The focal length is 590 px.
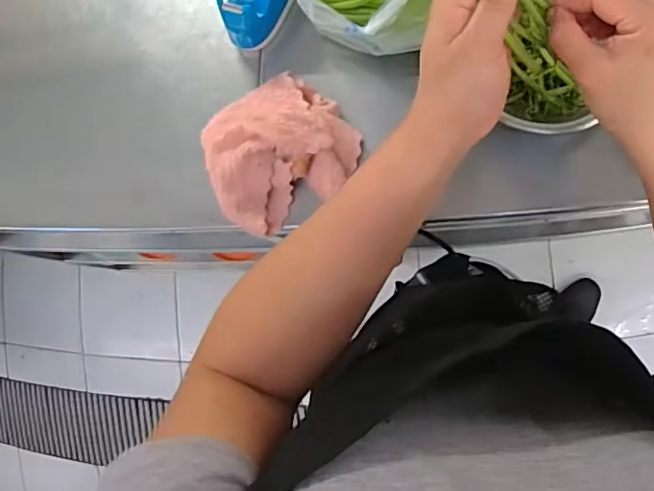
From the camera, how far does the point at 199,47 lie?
1.739ft

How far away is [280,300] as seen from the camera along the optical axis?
1.130 feet

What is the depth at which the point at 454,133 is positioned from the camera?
0.308m

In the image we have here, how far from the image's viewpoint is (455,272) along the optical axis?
53.3 centimetres

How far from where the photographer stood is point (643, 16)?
265 millimetres

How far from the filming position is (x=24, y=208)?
0.626 meters

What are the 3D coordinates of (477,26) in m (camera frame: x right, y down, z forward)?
(0.076, -0.114, 0.286)

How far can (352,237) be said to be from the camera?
1.089ft

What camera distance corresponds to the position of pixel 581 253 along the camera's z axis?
1.348 metres

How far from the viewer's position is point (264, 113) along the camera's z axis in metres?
0.478

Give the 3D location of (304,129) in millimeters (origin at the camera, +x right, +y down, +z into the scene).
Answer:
(-18, -91, 466)

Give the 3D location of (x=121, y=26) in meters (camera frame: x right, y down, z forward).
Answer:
(-0.223, -0.207, 0.557)
